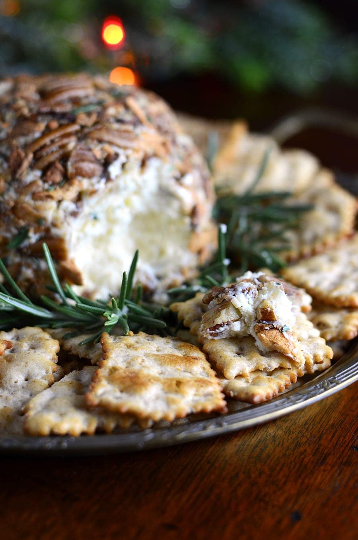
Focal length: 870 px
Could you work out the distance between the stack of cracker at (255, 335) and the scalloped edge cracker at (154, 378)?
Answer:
42 millimetres
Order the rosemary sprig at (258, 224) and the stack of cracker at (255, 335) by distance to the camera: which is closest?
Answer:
the stack of cracker
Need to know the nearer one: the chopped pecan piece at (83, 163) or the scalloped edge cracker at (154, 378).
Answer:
the scalloped edge cracker
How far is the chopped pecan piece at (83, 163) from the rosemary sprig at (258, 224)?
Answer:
107 millimetres
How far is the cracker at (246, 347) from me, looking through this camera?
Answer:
313 millimetres
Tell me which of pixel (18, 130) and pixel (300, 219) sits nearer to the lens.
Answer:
pixel (18, 130)
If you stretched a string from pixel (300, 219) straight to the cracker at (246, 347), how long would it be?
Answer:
121 millimetres
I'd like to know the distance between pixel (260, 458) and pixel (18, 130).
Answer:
163 millimetres
